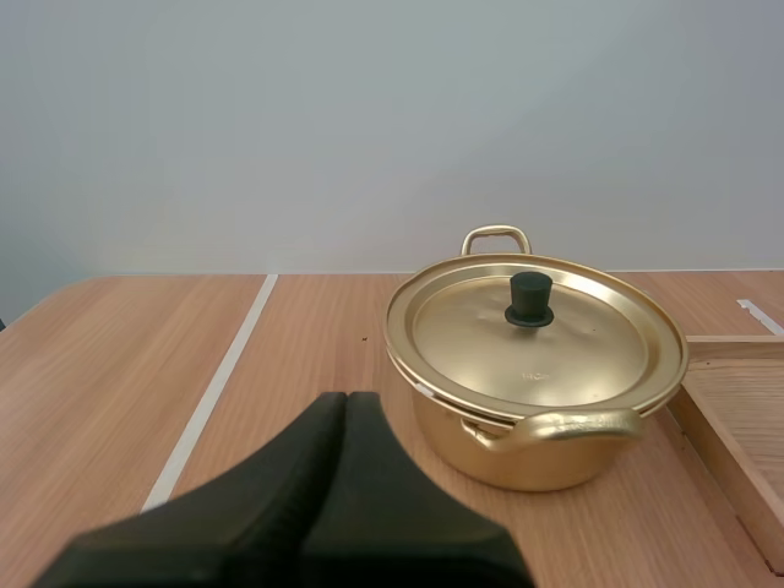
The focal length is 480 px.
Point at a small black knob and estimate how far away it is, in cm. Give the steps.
Location: (529, 298)
Edges: (529, 271), (529, 327)
Span in pixels = 327 - 271 = 56 px
Real span ≈ 3.3 cm
Depth = focal length × real span / span in pixels = 480 × 3.3 / 56 = 28.3 cm
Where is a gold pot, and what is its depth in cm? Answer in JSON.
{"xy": [539, 447], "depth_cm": 22.4}
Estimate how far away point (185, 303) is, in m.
0.450
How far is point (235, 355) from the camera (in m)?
0.378
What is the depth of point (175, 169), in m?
0.444
